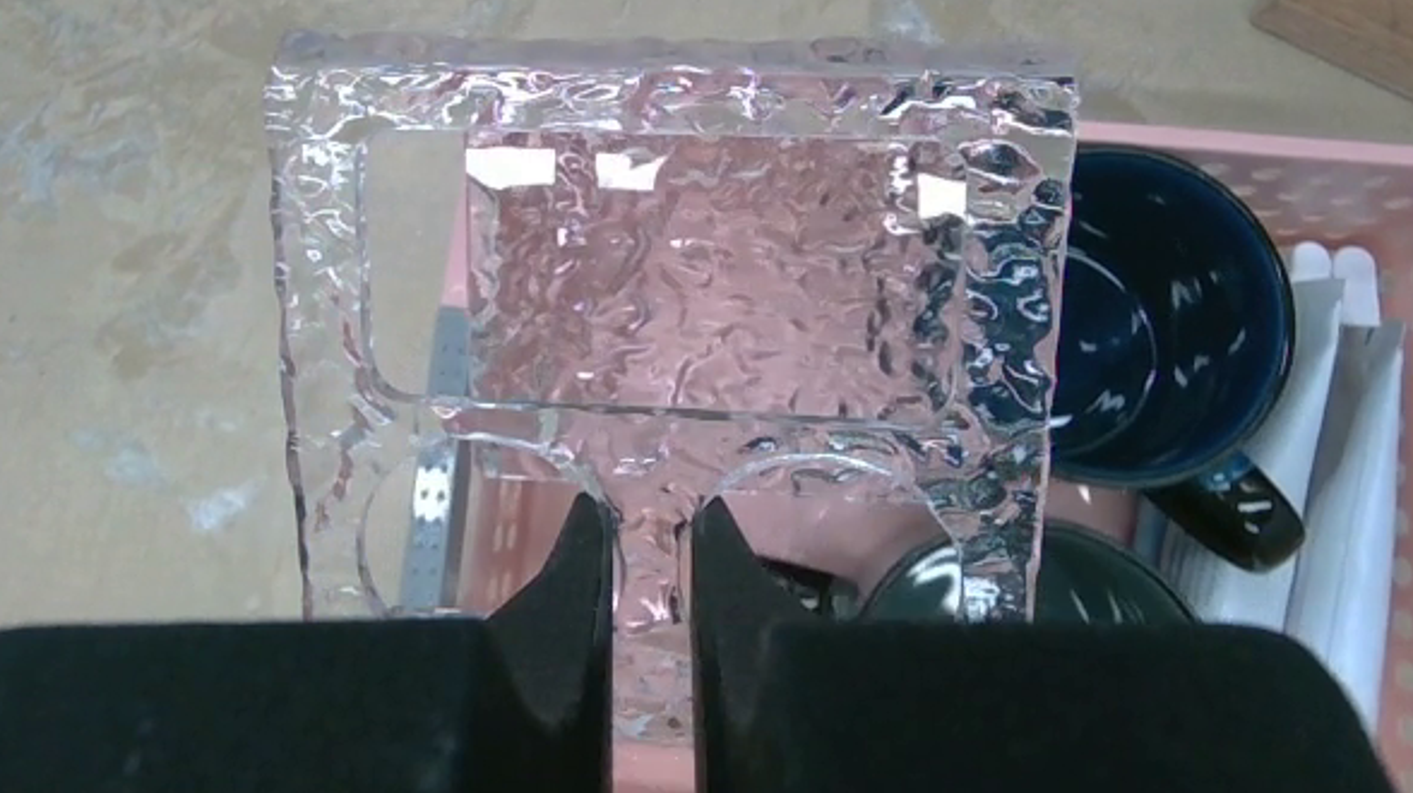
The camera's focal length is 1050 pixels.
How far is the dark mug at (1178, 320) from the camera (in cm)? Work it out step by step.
Physical size ≈ 10.2 cm
Edges: (1178, 159), (1178, 522)
Size in the image = 522 − 159 = 363 px
Distance from the camera = focal length × physical size / size in the image = 1050 × 10.2 / 363 = 29.5 cm
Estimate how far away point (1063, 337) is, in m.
0.339
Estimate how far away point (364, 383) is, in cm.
13.7
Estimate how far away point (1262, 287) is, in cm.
26.7
